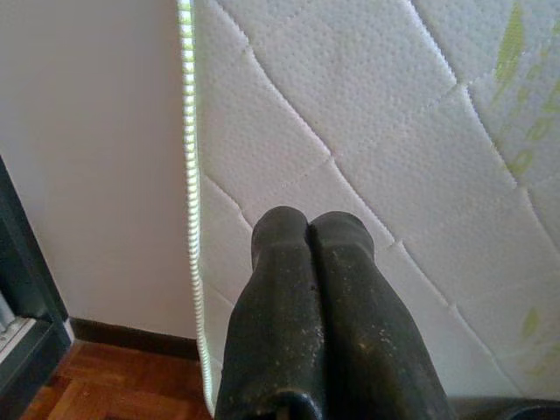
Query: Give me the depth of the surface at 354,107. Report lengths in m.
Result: 0.27 metres.
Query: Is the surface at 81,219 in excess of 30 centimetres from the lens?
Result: Yes.
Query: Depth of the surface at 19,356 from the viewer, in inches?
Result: 27 inches.
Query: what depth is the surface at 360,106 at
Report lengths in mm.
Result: 265 millimetres.
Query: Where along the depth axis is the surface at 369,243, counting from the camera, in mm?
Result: 82 millimetres.
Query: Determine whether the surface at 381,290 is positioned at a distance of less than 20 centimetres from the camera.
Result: Yes.
